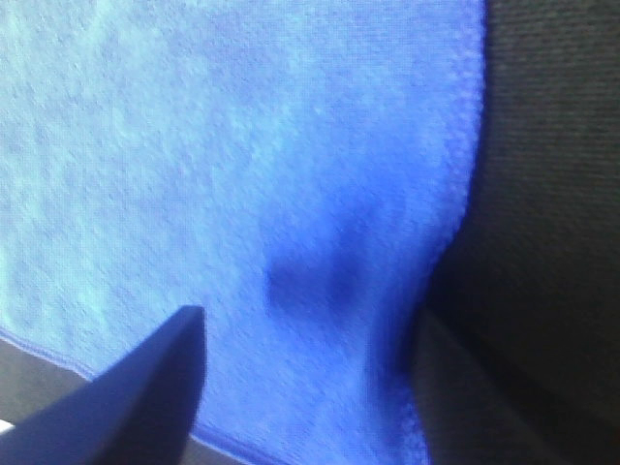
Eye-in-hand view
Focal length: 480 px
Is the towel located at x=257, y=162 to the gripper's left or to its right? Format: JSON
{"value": "left"}
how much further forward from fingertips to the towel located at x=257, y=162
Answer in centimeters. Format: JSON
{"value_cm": 1.6}
